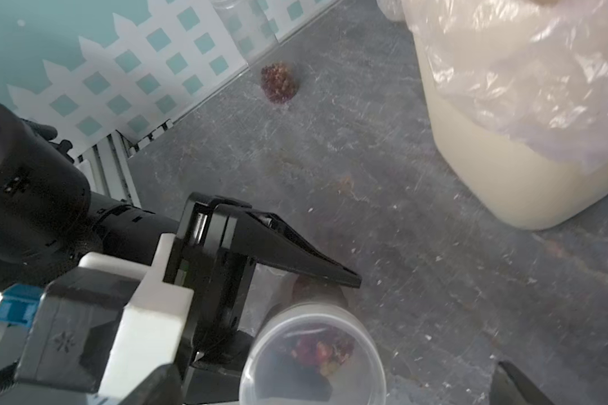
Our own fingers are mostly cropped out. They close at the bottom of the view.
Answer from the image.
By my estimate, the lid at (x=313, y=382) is 13.8 cm from the camera.
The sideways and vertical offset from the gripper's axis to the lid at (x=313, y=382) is 0.9 cm left and 3.6 cm down.
